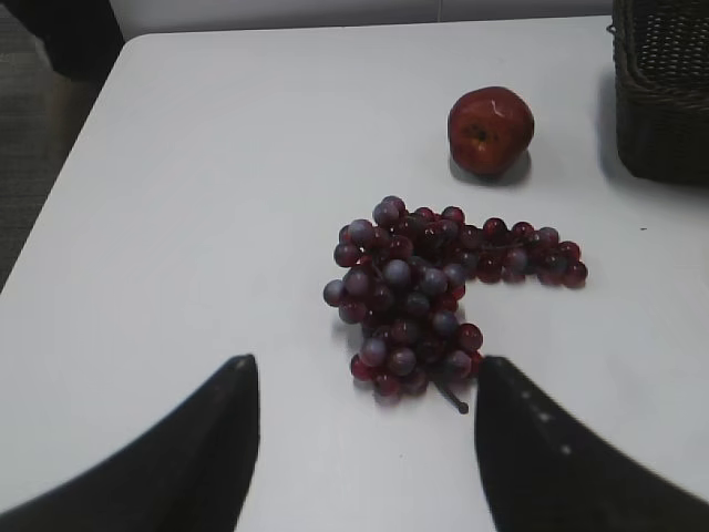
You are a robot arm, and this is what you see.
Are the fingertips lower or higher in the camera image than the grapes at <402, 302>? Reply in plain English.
The fingertips are lower in the camera image.

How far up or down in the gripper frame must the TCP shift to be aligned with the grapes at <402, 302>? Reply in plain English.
The gripper's vertical error to the grapes at <402, 302>, expressed in its own frame, is 78 millimeters down.

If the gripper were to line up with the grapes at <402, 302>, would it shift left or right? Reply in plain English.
Aligning the TCP with the grapes at <402, 302> requires a shift to the right.

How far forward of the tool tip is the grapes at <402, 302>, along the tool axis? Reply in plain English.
The remaining forward travel before the fingers are even with the grapes at <402, 302> is 209 millimeters.

